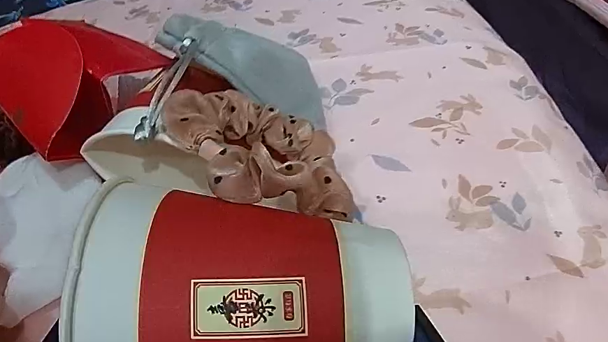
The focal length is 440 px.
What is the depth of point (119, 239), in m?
0.108
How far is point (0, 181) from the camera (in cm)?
20.5
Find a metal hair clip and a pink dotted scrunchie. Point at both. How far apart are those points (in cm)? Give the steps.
Metal hair clip: pixel (156, 106), depth ≈ 15.5 cm
Pink dotted scrunchie: pixel (268, 150), depth ≈ 17.1 cm
Difference across the image ≈ 4.4 cm
Depth difference = 17.1 - 15.5 = 1.6 cm
Distance = sqrt(difference across the image^2 + depth difference^2) = sqrt(4.4^2 + 1.6^2) = 4.7 cm
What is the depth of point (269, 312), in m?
0.099
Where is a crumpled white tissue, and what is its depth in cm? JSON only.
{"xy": [38, 220], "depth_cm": 18.4}
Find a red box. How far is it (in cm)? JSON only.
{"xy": [45, 95], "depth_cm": 17.1}
